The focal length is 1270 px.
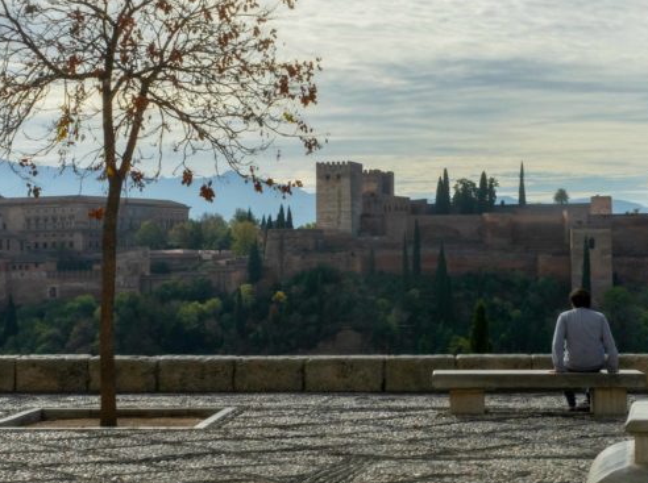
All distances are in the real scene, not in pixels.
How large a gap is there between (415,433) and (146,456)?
205 centimetres

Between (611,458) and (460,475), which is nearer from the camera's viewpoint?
(611,458)

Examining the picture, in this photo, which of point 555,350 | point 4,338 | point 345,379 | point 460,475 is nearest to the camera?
point 460,475

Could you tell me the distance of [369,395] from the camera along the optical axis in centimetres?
1264

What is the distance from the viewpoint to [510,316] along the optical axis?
258ft

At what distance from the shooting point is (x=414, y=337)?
261ft

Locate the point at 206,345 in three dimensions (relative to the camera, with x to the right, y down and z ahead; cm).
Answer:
(-718, 635, 7851)

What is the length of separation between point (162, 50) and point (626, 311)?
71.2 m

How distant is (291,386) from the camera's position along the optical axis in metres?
13.2

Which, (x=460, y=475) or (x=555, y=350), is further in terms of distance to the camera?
(x=555, y=350)

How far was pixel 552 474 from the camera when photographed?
7.13 meters

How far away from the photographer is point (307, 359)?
13205 millimetres

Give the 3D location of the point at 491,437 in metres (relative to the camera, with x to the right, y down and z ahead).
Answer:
(1.19, 1.39, 9.00)

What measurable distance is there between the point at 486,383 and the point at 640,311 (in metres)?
70.3

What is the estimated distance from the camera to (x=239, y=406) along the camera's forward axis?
1163 cm

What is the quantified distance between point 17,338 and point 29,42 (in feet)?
223

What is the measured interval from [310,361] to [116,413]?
3.05 meters

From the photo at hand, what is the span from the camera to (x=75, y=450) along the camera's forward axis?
28.3 ft

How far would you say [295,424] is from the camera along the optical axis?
1009 centimetres

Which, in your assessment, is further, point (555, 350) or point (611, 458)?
point (555, 350)

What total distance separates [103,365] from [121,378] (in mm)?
3051

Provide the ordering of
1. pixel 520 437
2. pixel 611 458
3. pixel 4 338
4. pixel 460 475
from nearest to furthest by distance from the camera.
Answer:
pixel 611 458 < pixel 460 475 < pixel 520 437 < pixel 4 338

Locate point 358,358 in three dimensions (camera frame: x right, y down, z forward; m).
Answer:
(0.37, 1.21, 13.24)
